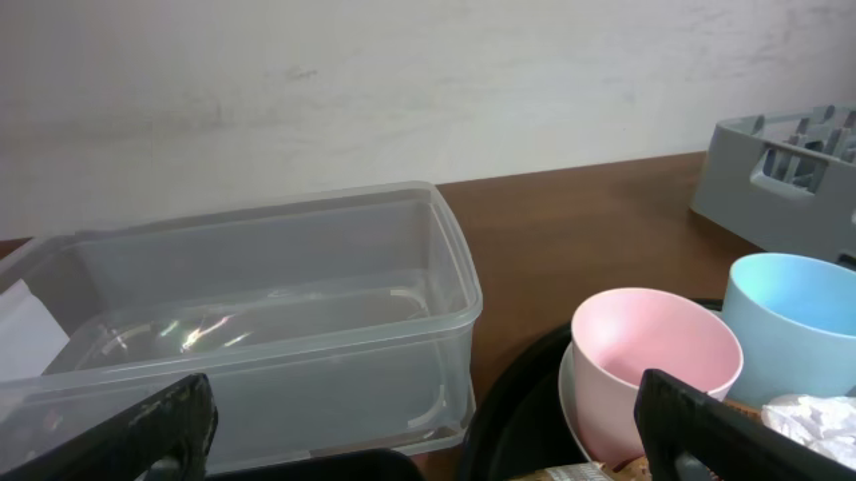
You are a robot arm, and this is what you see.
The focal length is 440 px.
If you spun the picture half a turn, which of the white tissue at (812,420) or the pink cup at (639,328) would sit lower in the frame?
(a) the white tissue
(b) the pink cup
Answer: b
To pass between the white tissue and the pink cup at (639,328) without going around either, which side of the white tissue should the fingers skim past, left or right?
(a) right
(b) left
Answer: b
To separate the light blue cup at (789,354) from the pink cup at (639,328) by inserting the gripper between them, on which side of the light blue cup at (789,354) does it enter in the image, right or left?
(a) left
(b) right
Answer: a
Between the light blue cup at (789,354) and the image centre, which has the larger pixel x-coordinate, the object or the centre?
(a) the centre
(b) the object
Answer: b
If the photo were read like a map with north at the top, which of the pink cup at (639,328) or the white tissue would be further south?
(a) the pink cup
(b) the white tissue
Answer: b
